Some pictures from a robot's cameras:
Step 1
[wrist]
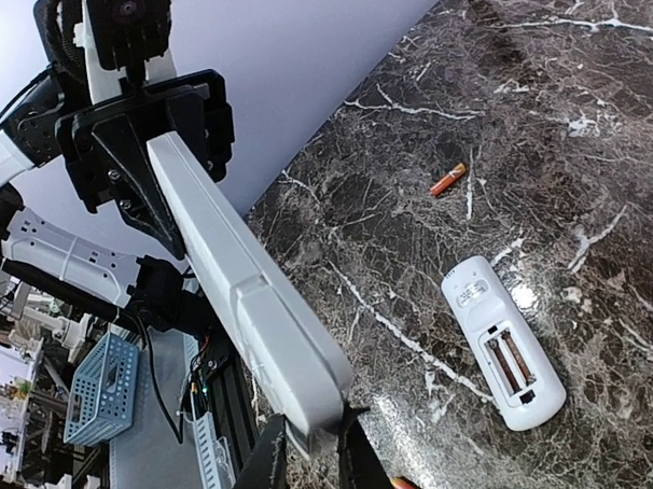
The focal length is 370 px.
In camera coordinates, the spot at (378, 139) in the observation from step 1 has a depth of 47.9 cm.
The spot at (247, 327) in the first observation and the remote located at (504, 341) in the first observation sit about 20.8 cm from each other.
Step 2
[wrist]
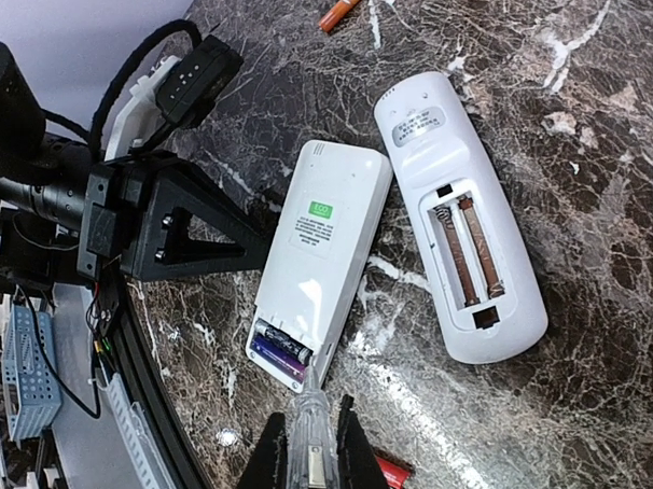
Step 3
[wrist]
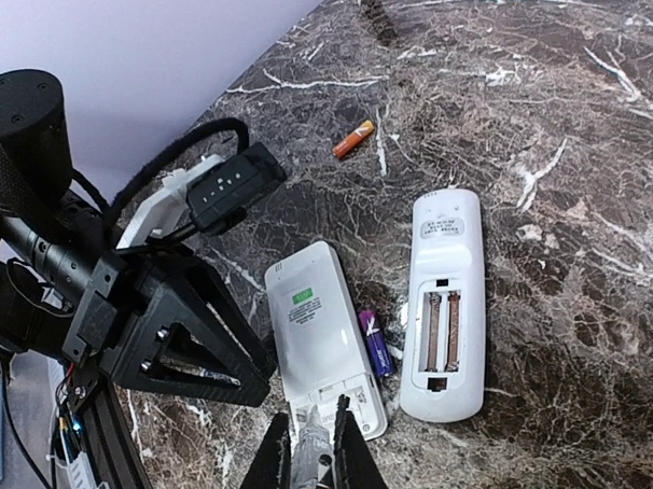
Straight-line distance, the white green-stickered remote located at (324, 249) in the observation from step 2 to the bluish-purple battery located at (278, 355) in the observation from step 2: 6.7 cm.
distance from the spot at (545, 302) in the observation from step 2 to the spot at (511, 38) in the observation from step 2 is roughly 13.5 cm
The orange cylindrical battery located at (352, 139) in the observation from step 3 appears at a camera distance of 31.1 cm.
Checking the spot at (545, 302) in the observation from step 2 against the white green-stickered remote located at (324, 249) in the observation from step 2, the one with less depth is the spot at (545, 302) in the observation from step 2.
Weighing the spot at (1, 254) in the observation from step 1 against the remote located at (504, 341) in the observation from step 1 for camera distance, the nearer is the remote located at (504, 341) in the observation from step 1.
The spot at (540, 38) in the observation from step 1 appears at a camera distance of 34.4 cm.
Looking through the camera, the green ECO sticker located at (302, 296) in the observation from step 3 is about 24.2 cm away.
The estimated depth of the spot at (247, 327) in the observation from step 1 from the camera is 9.2 cm.
